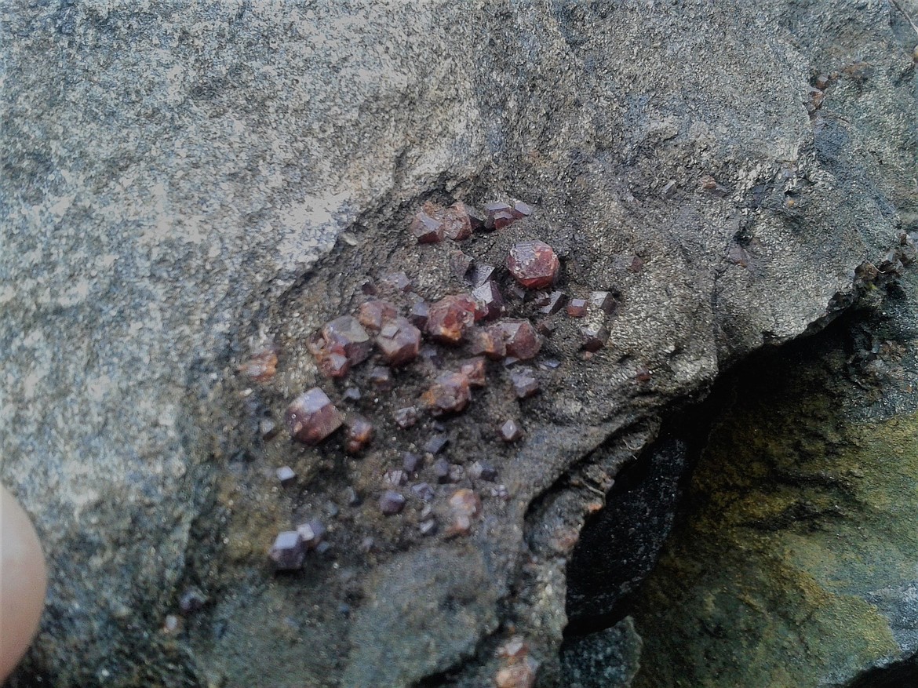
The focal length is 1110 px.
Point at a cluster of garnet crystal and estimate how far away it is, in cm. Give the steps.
Position in the image: (448, 331)
Edges: (271, 557), (544, 243)
Apparent span = √((544 − 271)² + (557 − 243)²) = 416 px
Physical span ≈ 6.4 cm
Depth = focal length × physical span ÷ apparent span = 1110 × 6.4 ÷ 416 = 17.1 cm
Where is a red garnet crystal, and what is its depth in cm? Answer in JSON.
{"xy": [312, 416], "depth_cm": 16.1}
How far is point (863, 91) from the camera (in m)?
0.23
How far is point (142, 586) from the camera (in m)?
0.15
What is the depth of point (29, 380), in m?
0.16
